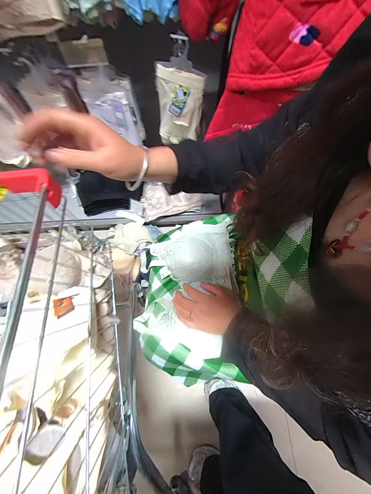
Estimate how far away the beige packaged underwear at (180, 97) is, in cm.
59.3
